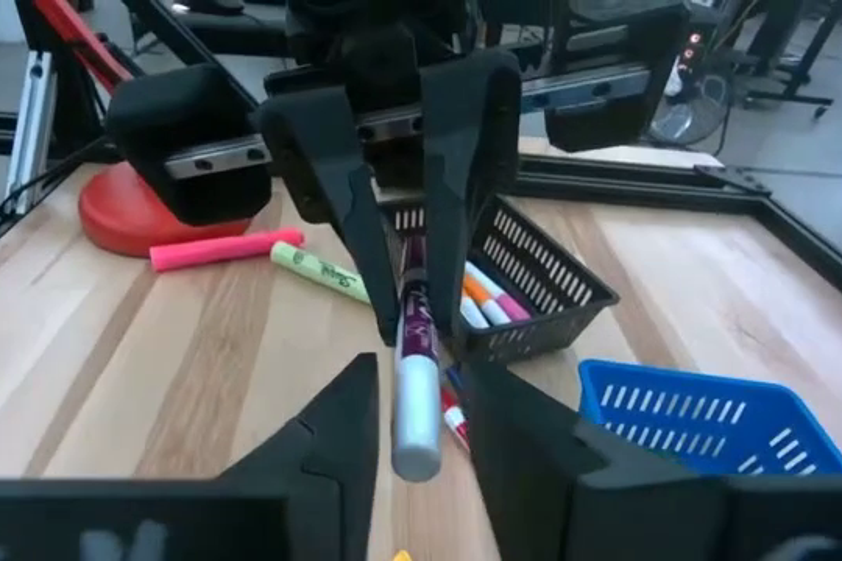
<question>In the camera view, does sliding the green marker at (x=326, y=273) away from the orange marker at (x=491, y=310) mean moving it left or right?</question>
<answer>Left.</answer>
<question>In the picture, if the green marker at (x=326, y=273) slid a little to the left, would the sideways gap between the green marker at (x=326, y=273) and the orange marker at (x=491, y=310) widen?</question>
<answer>Yes.</answer>
